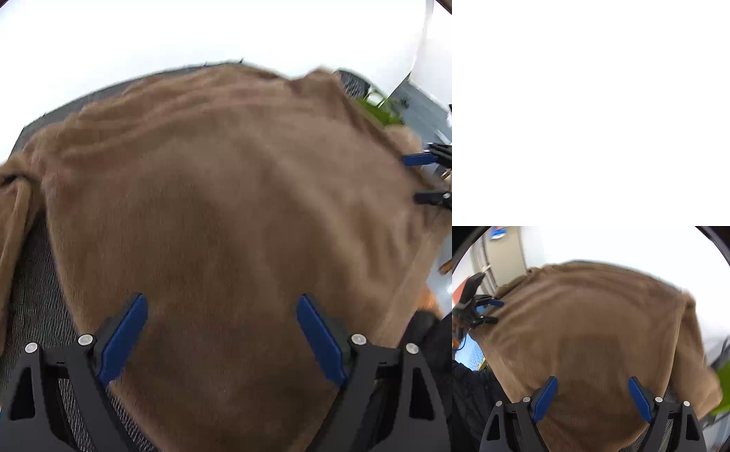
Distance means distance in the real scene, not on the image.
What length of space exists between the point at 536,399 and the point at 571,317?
0.190 metres

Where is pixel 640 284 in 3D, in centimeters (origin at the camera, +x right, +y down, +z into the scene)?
(18.4, -22.8, 32.9)

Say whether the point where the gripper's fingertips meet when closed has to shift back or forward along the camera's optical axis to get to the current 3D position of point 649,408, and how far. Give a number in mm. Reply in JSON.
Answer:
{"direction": "back", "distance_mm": 68}

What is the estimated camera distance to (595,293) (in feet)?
0.922

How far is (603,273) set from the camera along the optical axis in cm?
36.5

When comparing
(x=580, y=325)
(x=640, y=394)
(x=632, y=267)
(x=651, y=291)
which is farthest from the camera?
(x=632, y=267)

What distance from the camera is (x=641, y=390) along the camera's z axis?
0.083 m

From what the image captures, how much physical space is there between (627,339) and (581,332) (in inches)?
3.52

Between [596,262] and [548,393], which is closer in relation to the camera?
[548,393]

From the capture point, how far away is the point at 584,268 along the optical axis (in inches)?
15.40

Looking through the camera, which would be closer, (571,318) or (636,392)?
(636,392)

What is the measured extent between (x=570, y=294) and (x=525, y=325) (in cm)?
15.5

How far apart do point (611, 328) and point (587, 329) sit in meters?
0.047

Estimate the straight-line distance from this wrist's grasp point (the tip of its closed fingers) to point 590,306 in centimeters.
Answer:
17.8

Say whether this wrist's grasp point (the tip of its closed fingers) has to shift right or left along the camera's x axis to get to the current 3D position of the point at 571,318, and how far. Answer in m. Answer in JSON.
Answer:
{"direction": "left", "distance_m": 0.045}

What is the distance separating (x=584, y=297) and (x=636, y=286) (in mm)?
201

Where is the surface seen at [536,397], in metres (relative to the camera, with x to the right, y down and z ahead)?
(-0.046, 0.043, 0.073)

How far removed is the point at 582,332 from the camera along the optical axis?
0.207 metres

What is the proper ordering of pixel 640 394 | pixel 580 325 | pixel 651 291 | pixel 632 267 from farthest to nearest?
pixel 632 267 > pixel 651 291 > pixel 580 325 > pixel 640 394

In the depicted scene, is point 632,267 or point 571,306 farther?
point 632,267

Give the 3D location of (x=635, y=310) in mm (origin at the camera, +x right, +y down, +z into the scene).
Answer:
(109, -86, 246)

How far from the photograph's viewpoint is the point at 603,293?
28.1 centimetres

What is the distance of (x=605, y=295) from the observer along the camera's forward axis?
278 millimetres

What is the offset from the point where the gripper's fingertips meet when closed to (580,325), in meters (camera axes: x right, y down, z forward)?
(-0.024, -0.077, 0.088)

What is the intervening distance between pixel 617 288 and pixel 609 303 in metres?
0.085

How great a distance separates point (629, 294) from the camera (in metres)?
0.282

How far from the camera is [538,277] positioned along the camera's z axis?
342 mm
